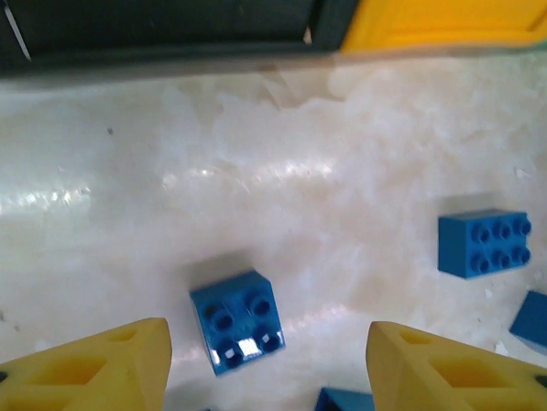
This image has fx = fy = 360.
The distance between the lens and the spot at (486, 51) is 20.9 centimetres.
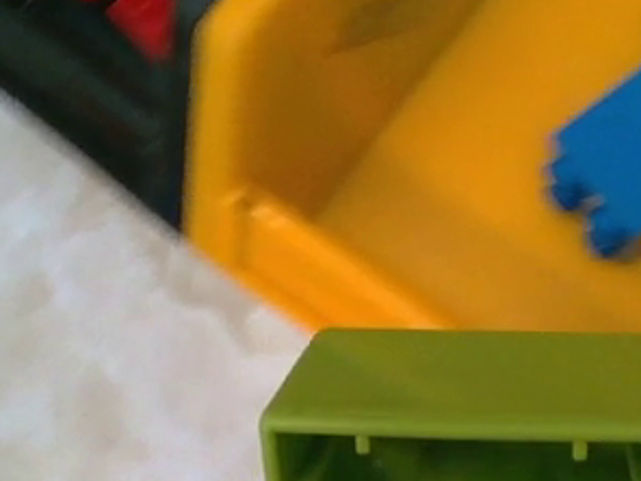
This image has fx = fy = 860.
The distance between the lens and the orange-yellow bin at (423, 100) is 24.2 centimetres.
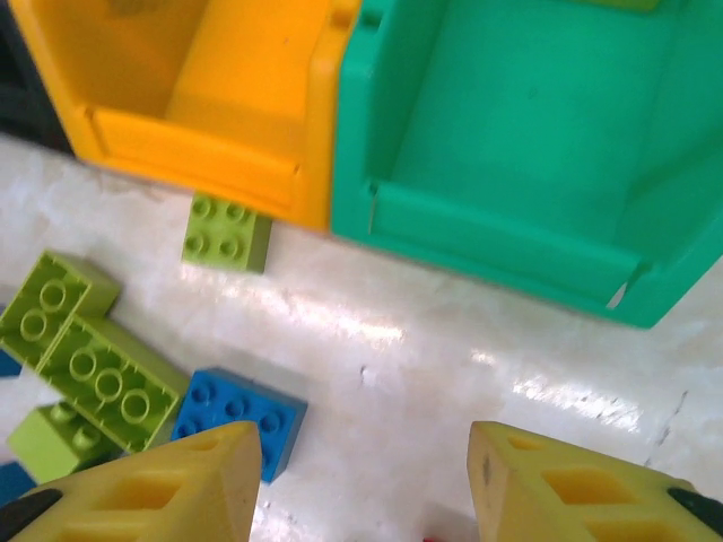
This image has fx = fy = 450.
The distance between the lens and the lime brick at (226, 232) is 19.4 centimetres.
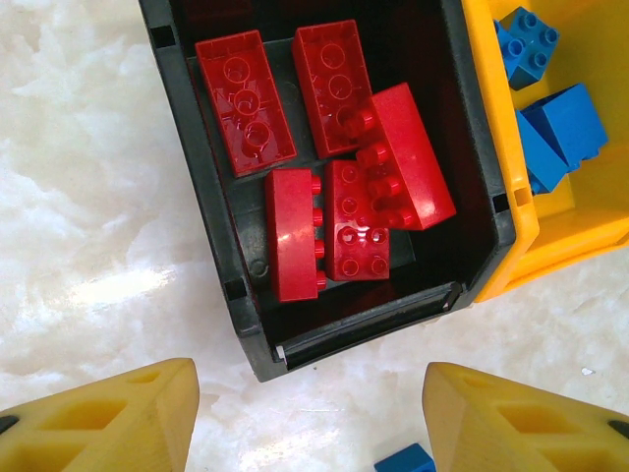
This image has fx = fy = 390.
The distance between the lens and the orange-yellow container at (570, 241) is 20.8 centimetres.
